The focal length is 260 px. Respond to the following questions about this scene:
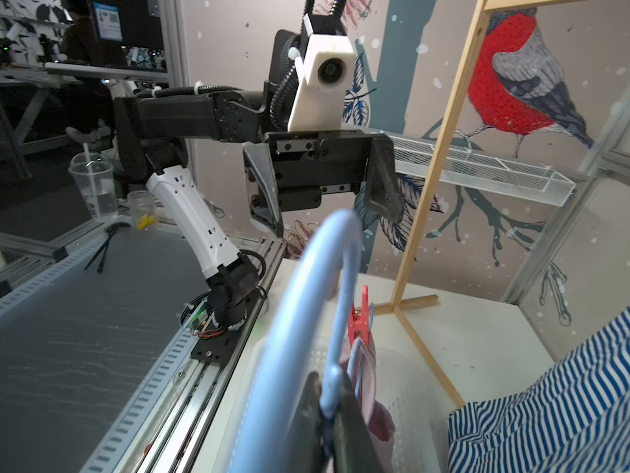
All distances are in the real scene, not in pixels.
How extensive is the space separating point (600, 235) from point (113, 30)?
1267mm

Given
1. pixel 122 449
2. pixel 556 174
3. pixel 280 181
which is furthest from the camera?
pixel 556 174

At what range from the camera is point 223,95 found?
0.348 m

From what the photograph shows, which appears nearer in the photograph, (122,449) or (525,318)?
(122,449)

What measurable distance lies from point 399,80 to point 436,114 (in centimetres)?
11.9

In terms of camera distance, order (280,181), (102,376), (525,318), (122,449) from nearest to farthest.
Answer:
(280,181) → (122,449) → (102,376) → (525,318)

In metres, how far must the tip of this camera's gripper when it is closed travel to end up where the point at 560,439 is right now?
0.363

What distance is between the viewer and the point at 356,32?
1.901ft

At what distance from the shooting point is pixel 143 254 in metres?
0.733

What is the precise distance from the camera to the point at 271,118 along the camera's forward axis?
316 mm

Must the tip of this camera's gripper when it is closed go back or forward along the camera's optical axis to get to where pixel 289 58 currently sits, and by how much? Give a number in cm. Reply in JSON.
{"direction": "forward", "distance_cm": 18.0}

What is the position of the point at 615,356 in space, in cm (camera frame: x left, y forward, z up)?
(-31.9, 26.9, -11.9)

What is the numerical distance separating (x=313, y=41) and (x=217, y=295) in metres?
0.432

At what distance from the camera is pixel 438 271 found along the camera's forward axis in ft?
2.689

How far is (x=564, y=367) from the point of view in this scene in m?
0.325

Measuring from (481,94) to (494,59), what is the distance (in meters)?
0.065

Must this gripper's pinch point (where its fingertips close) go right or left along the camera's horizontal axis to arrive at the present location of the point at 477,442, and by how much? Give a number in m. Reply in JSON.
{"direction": "right", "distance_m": 0.241}

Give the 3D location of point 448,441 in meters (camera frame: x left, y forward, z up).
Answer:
(-0.229, 0.446, -0.325)

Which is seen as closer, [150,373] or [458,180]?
[150,373]

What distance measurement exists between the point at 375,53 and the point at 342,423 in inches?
27.10

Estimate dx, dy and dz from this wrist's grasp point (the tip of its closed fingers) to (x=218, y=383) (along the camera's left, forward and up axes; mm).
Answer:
(176, 389, -196)

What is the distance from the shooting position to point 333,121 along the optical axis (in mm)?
249

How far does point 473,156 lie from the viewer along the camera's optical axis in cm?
61.4

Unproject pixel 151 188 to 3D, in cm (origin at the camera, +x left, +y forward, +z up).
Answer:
(28.5, 47.4, 7.8)

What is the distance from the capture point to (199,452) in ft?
1.329

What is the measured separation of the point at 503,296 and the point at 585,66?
23.06 inches

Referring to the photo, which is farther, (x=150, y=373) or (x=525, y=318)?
(x=525, y=318)
